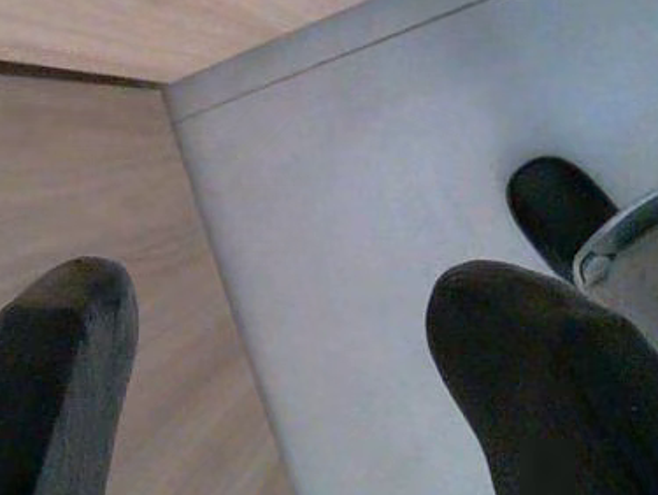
From the camera, how far is point (616, 325)? A rough figure will do.
=> ~8 cm.
Give me the range from the camera to point (376, 453). A rough figure will do.
=> ~73 cm.
Straight-line distance, point (376, 453) to point (383, 167)? A rough figure will do.
=> ~29 cm.
Point (383, 167) — depth? A rough figure will do.
=> ~68 cm.
I want to know how far point (183, 453) is from the camera. A rough figure will do.
=> ~55 cm.
how far away is point (523, 358) from the camera in this shot
A rough figure will do.
=> ~8 cm.
Estimate depth: point (2, 136). A rough figure will do.
=> ~43 cm.
distance from camera to point (507, 85)? A rough figure will do.
=> ~65 cm.
